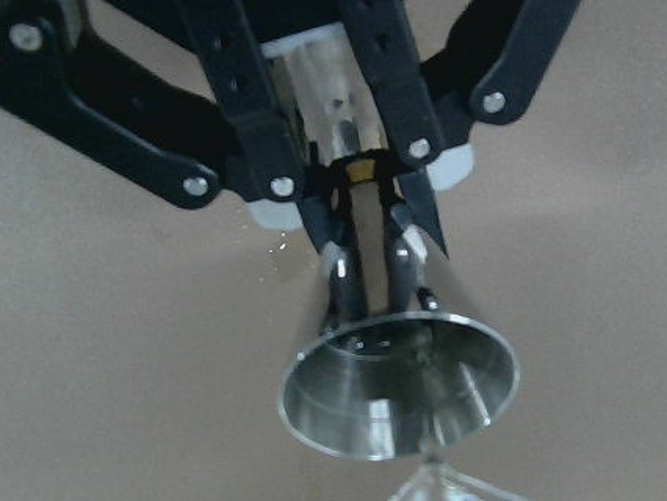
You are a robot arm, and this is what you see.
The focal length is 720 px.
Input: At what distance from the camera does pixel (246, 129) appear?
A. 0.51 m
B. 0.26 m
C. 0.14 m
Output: C
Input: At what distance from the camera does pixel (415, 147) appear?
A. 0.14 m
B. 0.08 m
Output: A
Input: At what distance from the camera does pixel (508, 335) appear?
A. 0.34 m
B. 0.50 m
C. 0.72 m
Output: A
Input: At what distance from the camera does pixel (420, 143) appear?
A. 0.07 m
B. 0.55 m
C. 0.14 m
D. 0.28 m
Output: C
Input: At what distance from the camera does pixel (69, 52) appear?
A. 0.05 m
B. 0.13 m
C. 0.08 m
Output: B
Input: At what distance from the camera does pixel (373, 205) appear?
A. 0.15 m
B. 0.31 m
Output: A
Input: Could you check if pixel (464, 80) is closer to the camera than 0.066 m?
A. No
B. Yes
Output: A
